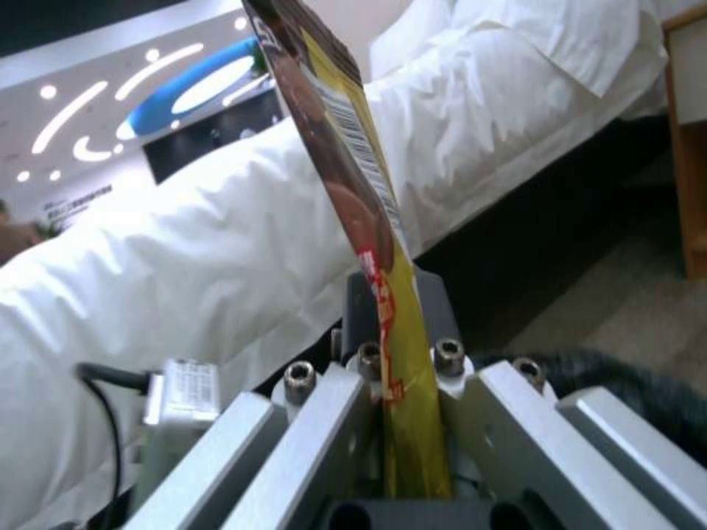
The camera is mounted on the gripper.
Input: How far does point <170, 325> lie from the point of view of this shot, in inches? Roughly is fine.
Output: About 18 inches from the camera.
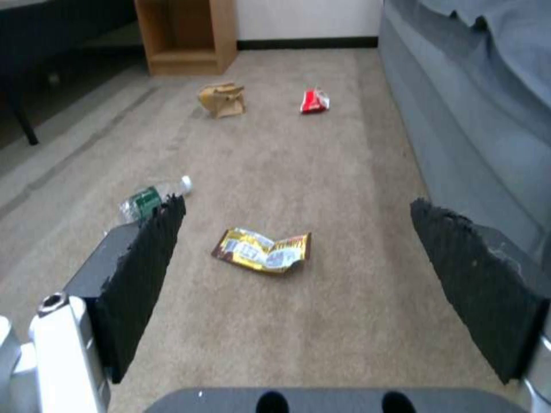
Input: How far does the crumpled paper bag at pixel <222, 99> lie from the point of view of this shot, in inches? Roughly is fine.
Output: About 42 inches from the camera.
